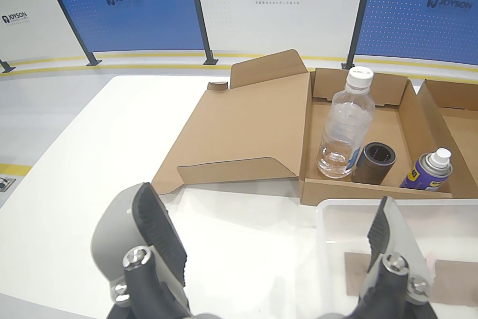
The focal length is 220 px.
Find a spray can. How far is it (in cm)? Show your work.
Pixel: (428, 172)
Edge pixels: (418, 189), (446, 148)
Size in the image = √((446 - 418)² + (189 - 148)²) = 50 px
Real size ≈ 6.3 cm
Distance = focal length × real size / size in the image = 220 × 6.3 / 50 = 27.7 cm
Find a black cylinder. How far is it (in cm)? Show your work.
Pixel: (376, 161)
Edge pixels: (359, 158), (389, 171)
Size in the image = √((389 - 359)² + (171 - 158)²) = 33 px
Real size ≈ 4.8 cm
Distance = focal length × real size / size in the image = 220 × 4.8 / 33 = 32.0 cm
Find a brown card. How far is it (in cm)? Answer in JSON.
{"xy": [463, 284], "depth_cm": 29.0}
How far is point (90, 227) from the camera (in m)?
0.358
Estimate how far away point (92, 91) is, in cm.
220.7
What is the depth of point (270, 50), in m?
2.301
